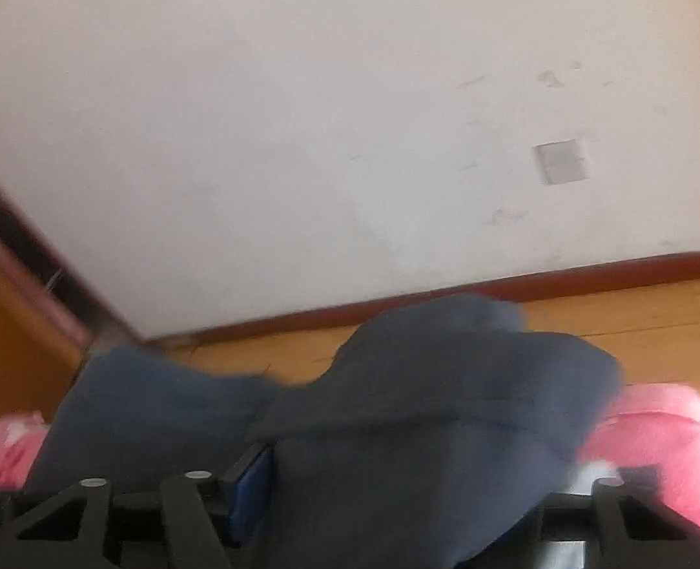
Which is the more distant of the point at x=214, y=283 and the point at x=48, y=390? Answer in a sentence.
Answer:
That would be the point at x=48, y=390.
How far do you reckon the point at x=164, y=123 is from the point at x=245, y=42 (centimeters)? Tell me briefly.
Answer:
Approximately 31.2cm.
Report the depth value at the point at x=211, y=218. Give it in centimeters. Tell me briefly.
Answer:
119.5cm.
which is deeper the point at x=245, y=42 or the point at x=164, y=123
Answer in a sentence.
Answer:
The point at x=164, y=123 is further.
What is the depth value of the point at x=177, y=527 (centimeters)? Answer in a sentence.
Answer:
It's about 6.9cm away.
